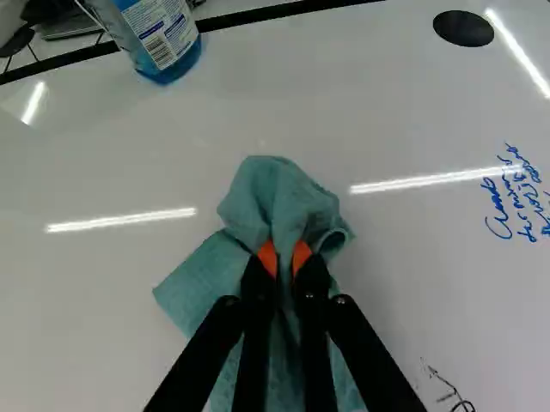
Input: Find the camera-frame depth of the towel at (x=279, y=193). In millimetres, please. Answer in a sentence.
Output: Judging by eye, the towel at (x=279, y=193) is 148 mm from the camera.
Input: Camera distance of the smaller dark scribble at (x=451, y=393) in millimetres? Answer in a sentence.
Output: In camera coordinates, the smaller dark scribble at (x=451, y=393) has a depth of 164 mm.
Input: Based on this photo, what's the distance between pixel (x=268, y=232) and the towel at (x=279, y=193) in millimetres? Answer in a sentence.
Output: A string stretched from pixel (x=268, y=232) to the towel at (x=279, y=193) would measure 30 mm.
